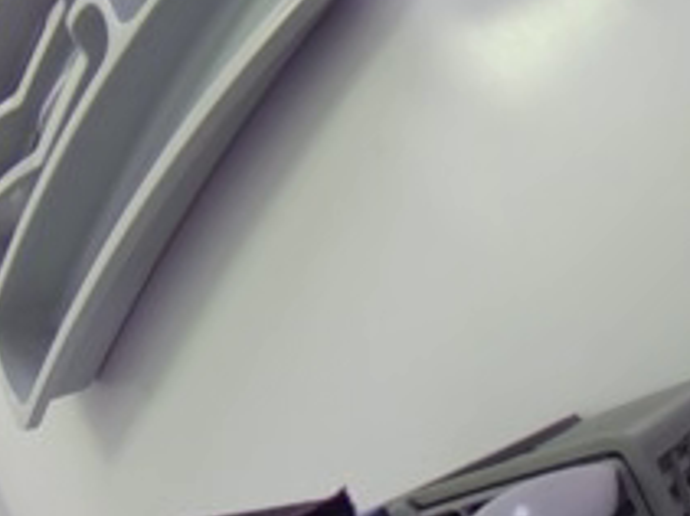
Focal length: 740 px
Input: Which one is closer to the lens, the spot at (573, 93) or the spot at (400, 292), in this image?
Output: the spot at (573, 93)
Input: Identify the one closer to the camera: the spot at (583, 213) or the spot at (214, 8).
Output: the spot at (583, 213)
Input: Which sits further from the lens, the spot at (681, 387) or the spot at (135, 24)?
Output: the spot at (135, 24)
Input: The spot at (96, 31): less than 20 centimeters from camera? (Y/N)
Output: N
